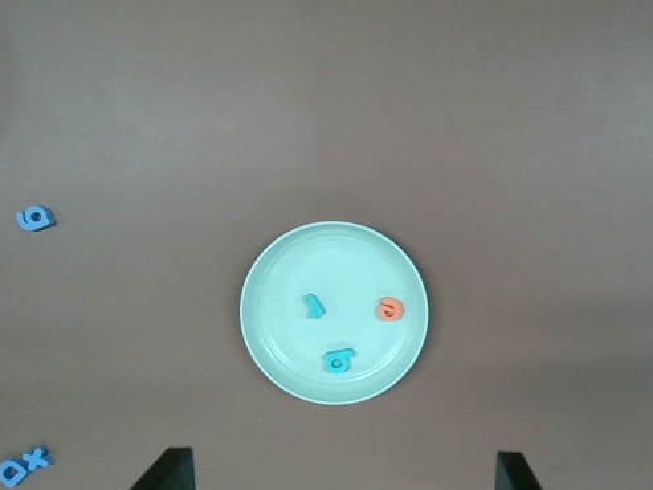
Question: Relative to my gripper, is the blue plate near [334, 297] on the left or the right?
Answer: For the blue plate near [334, 297], it's left.

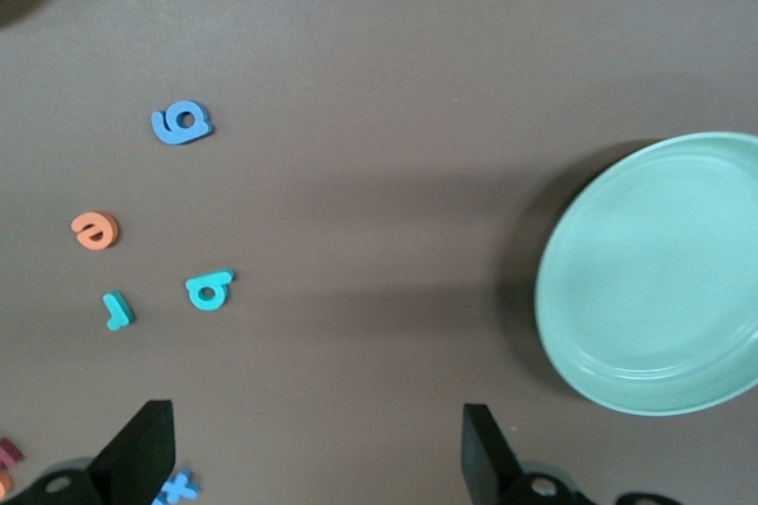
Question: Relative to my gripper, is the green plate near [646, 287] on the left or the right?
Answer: For the green plate near [646, 287], it's right.

